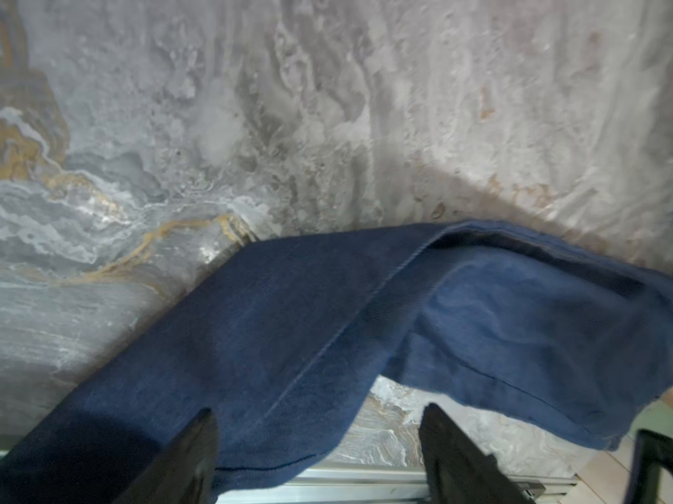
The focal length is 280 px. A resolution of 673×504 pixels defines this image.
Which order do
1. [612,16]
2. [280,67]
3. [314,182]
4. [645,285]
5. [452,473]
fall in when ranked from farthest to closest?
[645,285] > [612,16] > [314,182] > [280,67] > [452,473]

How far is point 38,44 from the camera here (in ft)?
0.236

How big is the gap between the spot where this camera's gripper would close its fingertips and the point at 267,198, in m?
0.079

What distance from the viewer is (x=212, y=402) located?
106 mm

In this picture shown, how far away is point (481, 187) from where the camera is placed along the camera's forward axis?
156mm

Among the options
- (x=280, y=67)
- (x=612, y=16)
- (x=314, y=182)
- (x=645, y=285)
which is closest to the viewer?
(x=280, y=67)

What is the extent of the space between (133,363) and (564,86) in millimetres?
232

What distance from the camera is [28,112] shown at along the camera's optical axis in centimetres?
7.6

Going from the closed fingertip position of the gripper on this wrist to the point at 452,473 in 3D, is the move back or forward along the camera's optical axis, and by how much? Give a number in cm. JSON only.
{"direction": "back", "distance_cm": 1.9}

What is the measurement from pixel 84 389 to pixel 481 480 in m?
0.145

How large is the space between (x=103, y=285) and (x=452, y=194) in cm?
16.1

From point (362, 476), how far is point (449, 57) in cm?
28.9

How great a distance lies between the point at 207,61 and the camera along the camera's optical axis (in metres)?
0.088

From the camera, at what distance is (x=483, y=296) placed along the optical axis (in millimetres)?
184

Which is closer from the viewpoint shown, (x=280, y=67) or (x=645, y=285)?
(x=280, y=67)

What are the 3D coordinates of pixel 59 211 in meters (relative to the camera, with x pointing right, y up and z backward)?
(-0.092, 0.013, -0.087)

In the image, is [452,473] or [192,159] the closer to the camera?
[452,473]

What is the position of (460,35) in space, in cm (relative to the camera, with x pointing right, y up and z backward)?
(4.8, 8.0, -11.8)

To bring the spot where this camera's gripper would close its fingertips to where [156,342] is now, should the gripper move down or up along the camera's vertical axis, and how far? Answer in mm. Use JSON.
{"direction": "up", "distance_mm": 19}

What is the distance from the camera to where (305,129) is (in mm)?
108

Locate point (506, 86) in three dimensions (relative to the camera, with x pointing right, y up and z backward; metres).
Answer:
(0.076, 0.070, -0.136)

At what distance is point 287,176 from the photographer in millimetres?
113

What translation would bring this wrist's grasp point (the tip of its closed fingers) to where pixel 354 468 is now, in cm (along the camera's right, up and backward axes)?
(2.2, -11.8, -14.3)

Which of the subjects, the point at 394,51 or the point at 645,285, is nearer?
the point at 394,51

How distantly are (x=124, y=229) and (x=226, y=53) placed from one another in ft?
0.219

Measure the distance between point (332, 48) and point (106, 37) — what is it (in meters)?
0.068

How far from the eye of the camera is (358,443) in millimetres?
219
